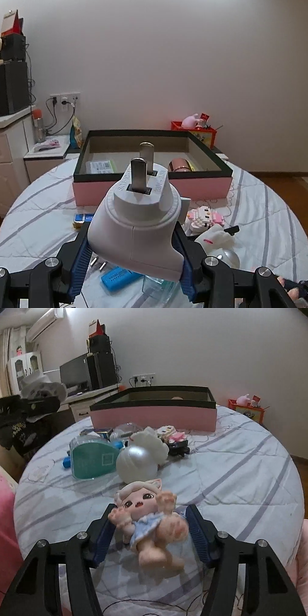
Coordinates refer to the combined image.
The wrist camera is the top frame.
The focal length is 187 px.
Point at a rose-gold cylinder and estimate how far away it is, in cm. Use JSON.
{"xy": [180, 165], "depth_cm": 33.8}
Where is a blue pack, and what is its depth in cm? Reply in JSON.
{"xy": [117, 277], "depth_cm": 17.9}
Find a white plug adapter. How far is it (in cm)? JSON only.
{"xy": [137, 214], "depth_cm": 8.4}
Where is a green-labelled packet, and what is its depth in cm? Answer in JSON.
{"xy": [101, 167], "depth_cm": 34.2}
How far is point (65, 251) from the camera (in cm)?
8.5
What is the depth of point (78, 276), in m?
0.077
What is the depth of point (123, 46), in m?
1.122
